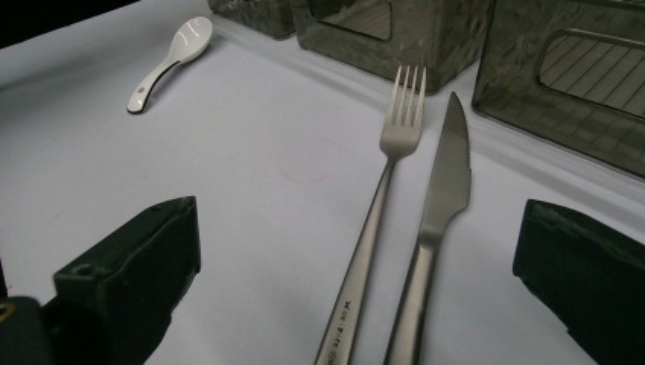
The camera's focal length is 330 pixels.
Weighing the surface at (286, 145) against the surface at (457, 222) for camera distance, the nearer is the surface at (457, 222).
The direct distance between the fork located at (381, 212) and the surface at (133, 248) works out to 13 centimetres.
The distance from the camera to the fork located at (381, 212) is 17 centimetres.
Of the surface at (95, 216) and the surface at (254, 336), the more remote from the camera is the surface at (95, 216).
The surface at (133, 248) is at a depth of 6 centimetres.
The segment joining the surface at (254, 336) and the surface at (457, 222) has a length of 11 centimetres.
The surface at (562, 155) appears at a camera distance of 18 centimetres.
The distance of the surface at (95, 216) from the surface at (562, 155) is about 27 centimetres.
